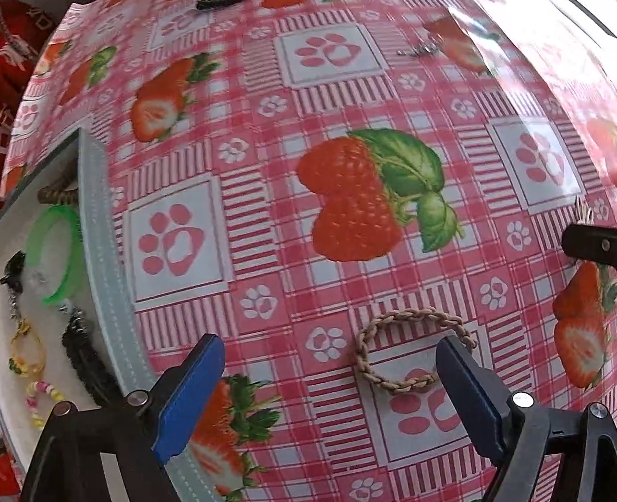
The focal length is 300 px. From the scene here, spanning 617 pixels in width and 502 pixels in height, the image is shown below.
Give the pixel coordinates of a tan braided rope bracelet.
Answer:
(412, 314)

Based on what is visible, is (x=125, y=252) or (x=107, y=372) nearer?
(x=107, y=372)

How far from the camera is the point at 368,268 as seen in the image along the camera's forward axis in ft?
0.503

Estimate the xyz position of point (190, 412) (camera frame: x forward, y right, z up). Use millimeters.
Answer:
(81, -39, -52)

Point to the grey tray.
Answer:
(104, 274)

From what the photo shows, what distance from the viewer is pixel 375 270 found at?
0.153 m

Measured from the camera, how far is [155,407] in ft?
0.225

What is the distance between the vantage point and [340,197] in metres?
0.163

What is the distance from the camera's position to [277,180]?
169 millimetres

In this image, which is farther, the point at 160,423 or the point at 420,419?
the point at 420,419

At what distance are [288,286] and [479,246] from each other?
111 mm

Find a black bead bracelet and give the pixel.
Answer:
[85,360]

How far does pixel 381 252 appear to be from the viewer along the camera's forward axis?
0.154 metres

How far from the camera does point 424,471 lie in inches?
4.98

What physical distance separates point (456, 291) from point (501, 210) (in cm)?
6.0

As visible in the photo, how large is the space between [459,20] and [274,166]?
0.774 ft

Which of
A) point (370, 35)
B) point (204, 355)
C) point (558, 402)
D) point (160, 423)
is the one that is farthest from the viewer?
point (370, 35)

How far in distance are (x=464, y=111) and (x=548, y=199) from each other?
0.277 ft

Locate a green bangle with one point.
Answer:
(56,259)

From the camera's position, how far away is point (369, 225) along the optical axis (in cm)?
15.8

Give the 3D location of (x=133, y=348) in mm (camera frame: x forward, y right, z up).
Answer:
(142, -101, -55)
